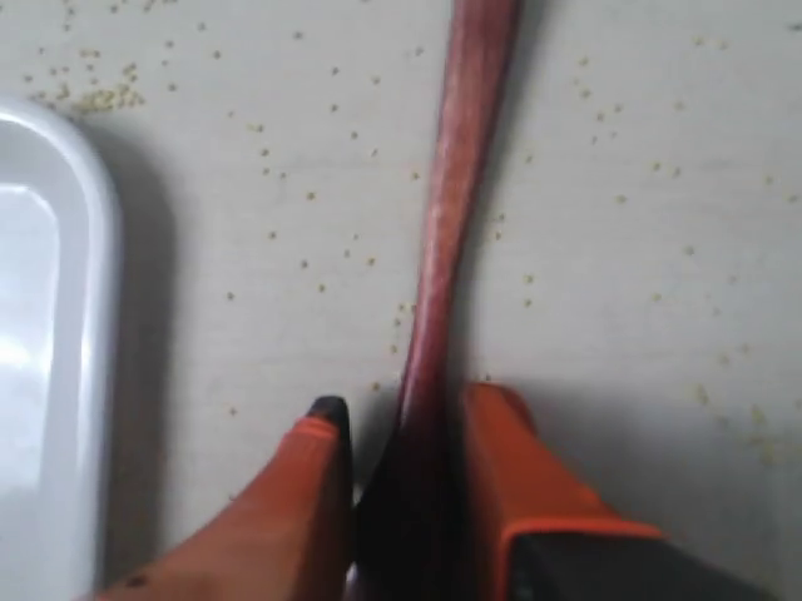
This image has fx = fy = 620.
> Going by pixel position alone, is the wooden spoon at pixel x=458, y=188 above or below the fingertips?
Above
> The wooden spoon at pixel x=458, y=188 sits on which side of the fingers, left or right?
Right
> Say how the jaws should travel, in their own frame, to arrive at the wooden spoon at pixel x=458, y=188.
0.010 m right, then 0.047 m up, then 0.020 m forward
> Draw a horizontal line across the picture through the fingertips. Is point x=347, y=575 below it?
Yes
